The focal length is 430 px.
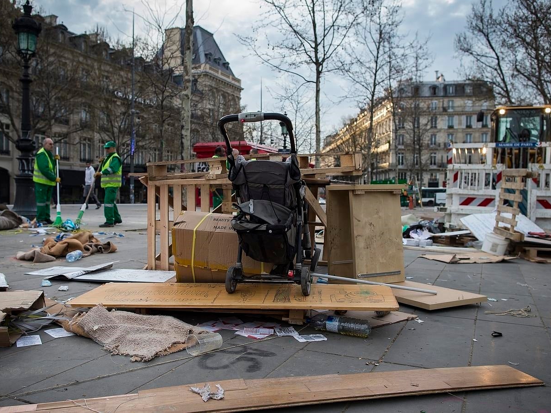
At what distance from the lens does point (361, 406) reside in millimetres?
2294

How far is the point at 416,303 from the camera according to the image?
4181 mm

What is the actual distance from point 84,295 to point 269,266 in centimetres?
168

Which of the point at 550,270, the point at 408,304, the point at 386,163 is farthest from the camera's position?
the point at 386,163

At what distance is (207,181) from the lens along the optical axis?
16.1ft

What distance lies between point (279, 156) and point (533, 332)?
281 centimetres

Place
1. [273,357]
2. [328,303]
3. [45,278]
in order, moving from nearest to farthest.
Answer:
1. [273,357]
2. [328,303]
3. [45,278]

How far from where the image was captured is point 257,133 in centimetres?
3461

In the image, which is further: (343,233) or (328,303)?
(343,233)

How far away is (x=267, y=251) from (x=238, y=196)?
0.58m

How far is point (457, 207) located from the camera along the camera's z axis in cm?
1129

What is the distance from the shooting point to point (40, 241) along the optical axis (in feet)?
27.6

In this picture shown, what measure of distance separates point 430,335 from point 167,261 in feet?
10.7

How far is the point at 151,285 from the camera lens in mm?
4158

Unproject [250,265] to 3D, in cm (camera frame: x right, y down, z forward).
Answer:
(-24, 56, 409)

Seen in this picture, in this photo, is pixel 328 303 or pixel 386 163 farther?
pixel 386 163

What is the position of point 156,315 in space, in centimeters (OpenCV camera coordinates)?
(-98, 90, 355)

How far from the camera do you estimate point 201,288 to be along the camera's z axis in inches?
158

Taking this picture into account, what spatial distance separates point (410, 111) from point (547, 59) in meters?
13.0

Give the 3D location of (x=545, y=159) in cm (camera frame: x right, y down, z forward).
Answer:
(811, -141, 1284)

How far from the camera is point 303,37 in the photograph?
17788 mm

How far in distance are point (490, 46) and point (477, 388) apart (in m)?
27.5

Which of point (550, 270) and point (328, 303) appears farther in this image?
point (550, 270)
